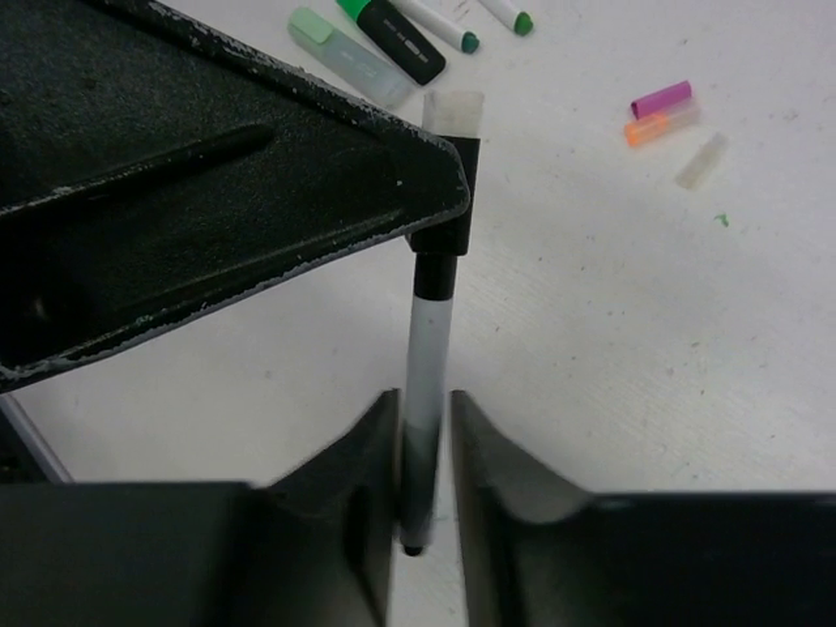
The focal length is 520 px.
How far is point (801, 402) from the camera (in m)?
0.239
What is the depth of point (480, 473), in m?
0.087
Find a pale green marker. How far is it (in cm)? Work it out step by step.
Location: (346, 55)
Edges: (337, 75), (358, 44)
Size in the image = sqrt((358 - 337)^2 + (75 - 44)^2) = 37 px
Physical size ≈ 2.5 cm
Distance = focal length * physical size / size in the image = 520 * 2.5 / 37 = 35.1 cm
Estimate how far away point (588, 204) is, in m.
0.291
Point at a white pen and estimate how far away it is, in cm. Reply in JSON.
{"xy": [425, 354], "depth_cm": 11.2}
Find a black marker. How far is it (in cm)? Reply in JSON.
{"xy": [399, 37], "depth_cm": 34.1}
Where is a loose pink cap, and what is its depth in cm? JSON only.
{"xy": [662, 99], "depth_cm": 28.5}
